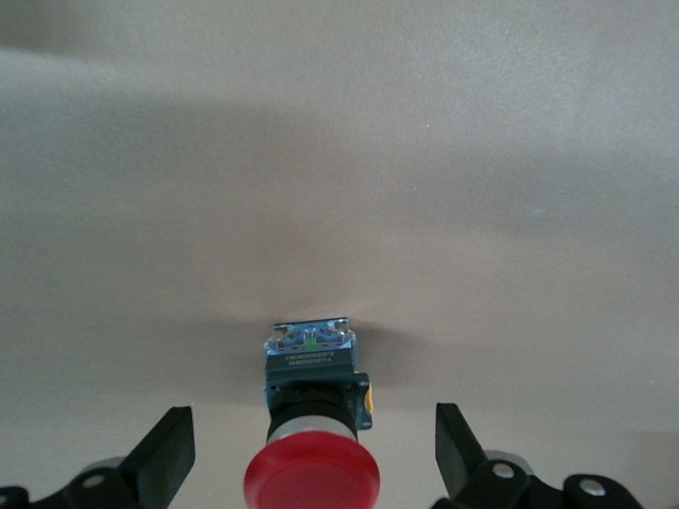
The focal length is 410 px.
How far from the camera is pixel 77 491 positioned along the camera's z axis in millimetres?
99

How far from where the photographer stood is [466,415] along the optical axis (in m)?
0.203

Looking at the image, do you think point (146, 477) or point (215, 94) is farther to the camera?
point (215, 94)

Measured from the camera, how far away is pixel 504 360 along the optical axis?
193 millimetres

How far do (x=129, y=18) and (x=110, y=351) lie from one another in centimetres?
13.0

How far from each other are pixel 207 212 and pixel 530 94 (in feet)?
0.425

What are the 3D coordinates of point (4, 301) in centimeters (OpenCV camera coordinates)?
(-13.7, 1.7, 16.5)

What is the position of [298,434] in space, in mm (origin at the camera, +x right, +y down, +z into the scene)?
(-12, 49, 114)

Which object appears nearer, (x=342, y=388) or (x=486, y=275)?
(x=342, y=388)

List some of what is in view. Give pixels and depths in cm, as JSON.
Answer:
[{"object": "red button", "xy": [312, 484], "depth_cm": 10.9}]

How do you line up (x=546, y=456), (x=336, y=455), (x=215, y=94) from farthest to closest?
1. (x=546, y=456)
2. (x=215, y=94)
3. (x=336, y=455)

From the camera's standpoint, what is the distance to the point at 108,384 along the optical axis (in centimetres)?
18.2

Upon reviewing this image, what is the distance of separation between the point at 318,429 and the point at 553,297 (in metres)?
0.124

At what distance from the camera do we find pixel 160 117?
0.477ft

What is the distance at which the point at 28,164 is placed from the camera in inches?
5.81

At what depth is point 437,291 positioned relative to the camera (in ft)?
0.582

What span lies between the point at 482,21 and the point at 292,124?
0.075 metres

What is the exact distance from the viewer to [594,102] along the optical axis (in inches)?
6.05
